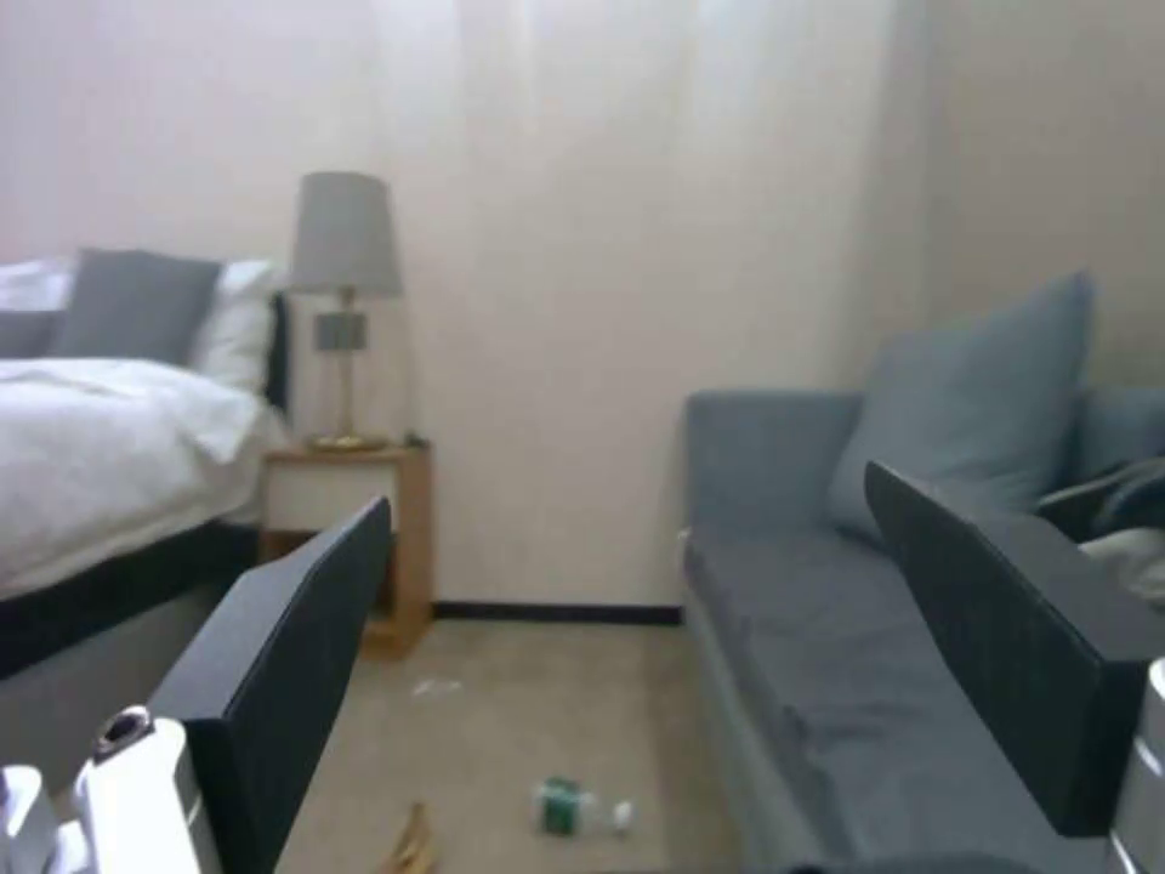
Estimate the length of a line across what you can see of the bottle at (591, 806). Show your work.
Actual span ≈ 17.1 cm
Edges: (533, 806), (632, 806)
Span in the image = 632 - 533 = 99 px
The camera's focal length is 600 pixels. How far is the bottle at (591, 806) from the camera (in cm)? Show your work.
Distance from the camera = focal length * actual span / span in the image = 600 * 17.1 / 99 = 103.6 cm
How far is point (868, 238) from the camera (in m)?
1.883
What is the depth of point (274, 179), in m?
1.955
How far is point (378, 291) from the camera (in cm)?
169.2
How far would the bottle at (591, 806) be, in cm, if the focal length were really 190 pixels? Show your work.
Distance from the camera = focal length * actual span / span in the image = 190 * 17.1 / 99 = 32.8 cm
